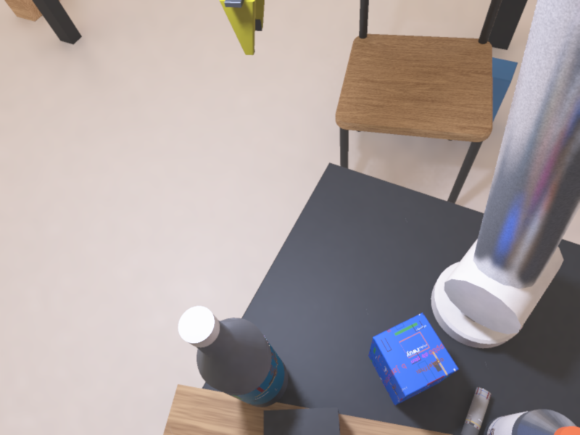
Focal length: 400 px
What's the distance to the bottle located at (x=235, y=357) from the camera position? It's roughly 37.9 centimeters from the lens.
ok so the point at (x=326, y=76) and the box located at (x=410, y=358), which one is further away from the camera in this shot The point at (x=326, y=76), it's more distant.
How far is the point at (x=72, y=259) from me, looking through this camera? Roughly 158.5 centimeters.
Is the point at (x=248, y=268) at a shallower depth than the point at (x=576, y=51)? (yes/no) No
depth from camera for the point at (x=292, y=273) The camera is 66.1 centimeters from the point at (x=292, y=273).
